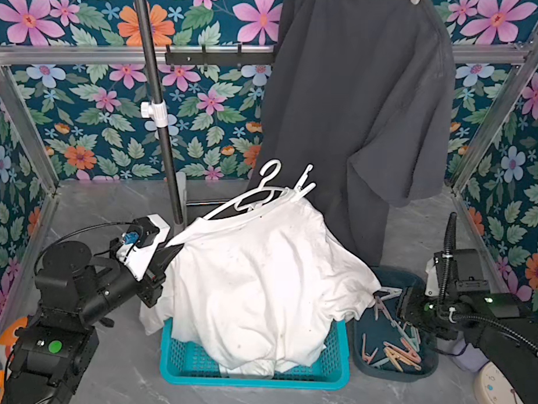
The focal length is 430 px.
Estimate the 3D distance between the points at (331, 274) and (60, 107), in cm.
77.3
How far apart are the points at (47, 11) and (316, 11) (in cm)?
55.7
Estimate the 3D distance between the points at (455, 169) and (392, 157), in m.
0.68
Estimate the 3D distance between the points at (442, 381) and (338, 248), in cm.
34.3
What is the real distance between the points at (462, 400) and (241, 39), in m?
0.88
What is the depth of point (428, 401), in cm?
84.9
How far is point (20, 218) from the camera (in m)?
1.12
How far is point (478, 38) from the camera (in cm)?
93.7
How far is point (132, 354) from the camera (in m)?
0.91
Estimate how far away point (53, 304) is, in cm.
51.3
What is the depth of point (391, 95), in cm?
66.5
